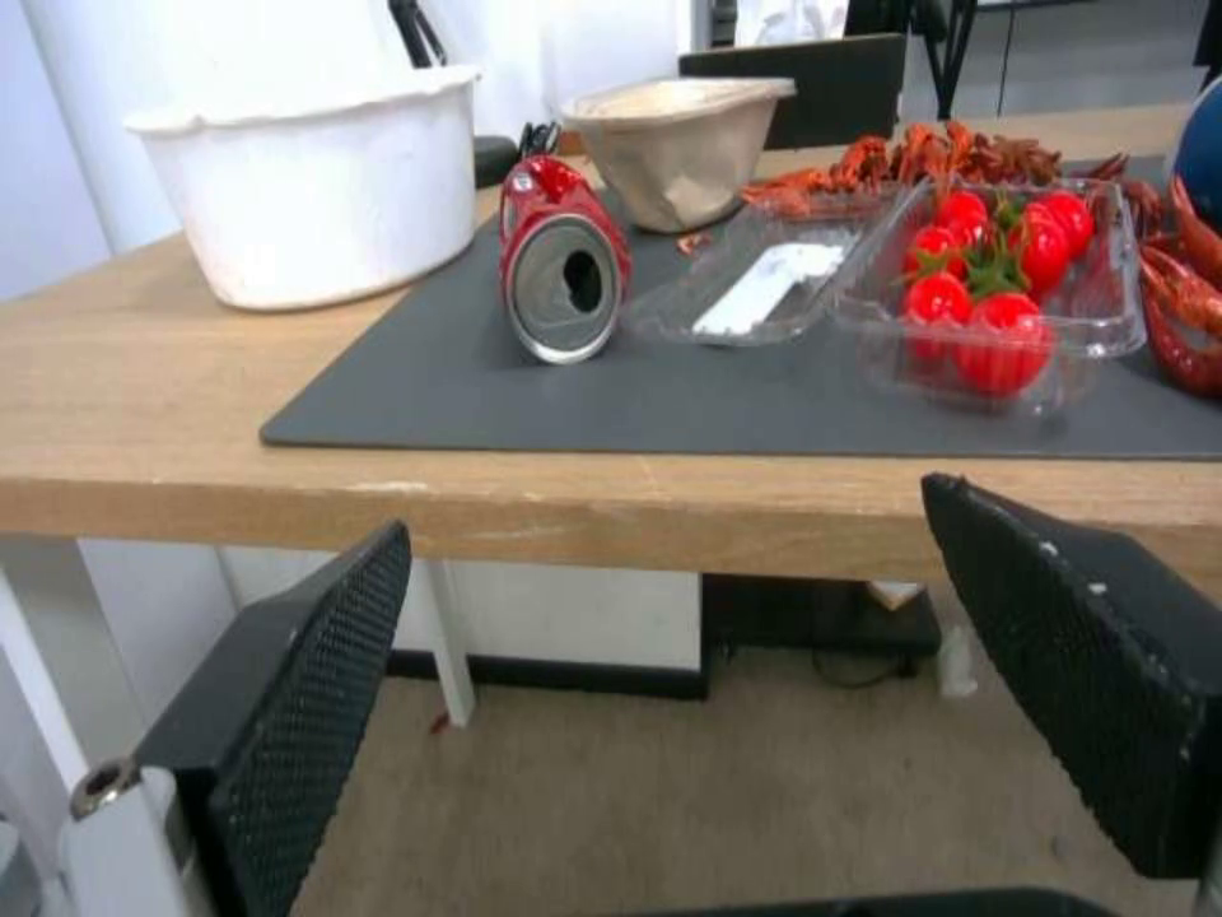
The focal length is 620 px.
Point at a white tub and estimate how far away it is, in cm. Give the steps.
Pixel: (337, 199)
Endpoints: (179, 217), (472, 171)
Apparent size = sqrt((472 - 179)^2 + (217 - 171)^2) = 297 px
True size ≈ 18.7 cm
Distance from the camera = focal length * true size / apparent size = 620 * 18.7 / 297 = 39.0 cm
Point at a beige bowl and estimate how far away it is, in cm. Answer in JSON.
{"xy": [676, 144], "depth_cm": 40.1}
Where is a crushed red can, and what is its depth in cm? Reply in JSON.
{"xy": [567, 263], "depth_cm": 28.7}
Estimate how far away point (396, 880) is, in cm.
96.7
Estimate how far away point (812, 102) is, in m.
0.656
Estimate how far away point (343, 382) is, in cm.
30.8
